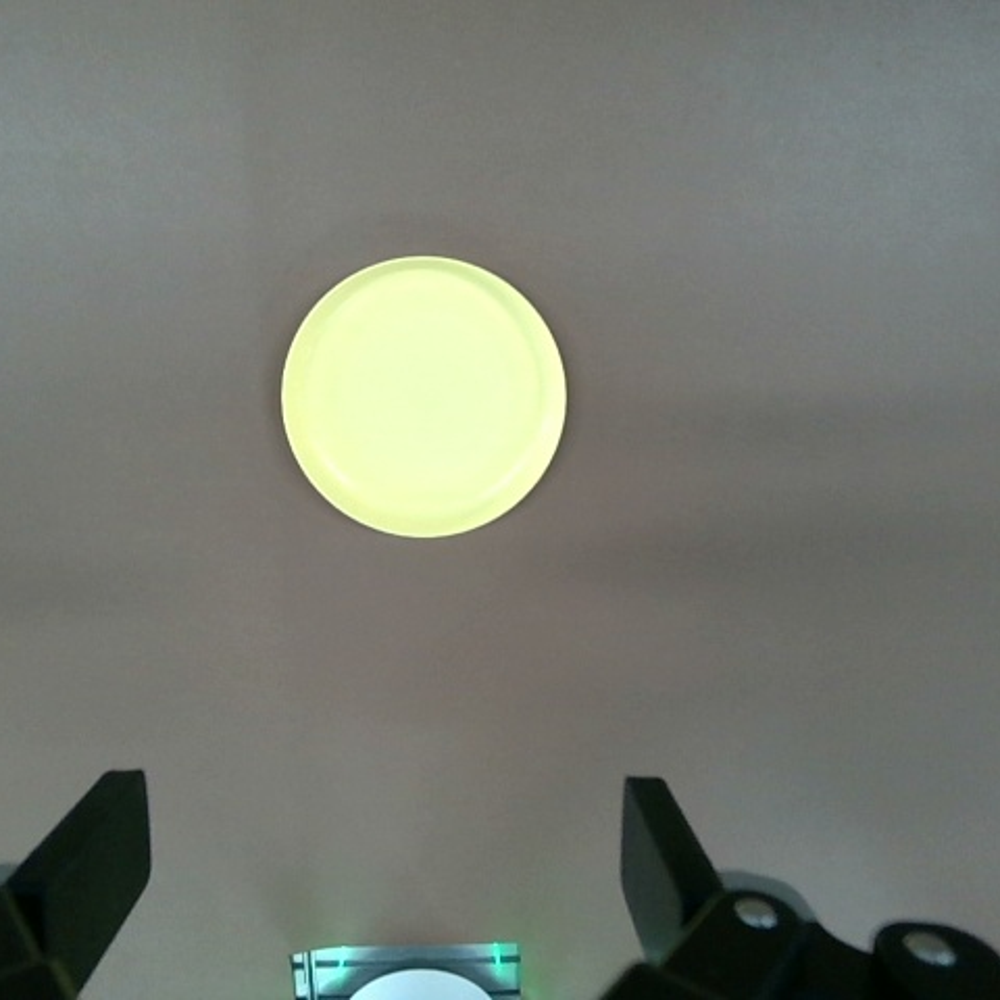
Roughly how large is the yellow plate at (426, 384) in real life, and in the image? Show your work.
True size ≈ 18.7 cm
Opposite edges: (282, 396), (565, 396)
Size in pixels = 565 − 282 = 283 px
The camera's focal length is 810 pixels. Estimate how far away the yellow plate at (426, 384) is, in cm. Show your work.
Distance from the camera = focal length × true size ÷ size in pixels = 810 × 18.7 ÷ 283 = 53.5 cm
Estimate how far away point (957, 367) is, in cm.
54.6
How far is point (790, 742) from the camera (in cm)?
62.7
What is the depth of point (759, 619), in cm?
59.7
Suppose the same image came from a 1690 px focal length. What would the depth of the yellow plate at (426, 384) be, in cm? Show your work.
Distance from the camera = focal length × true size ÷ size in pixels = 1690 × 18.7 ÷ 283 = 111.7 cm
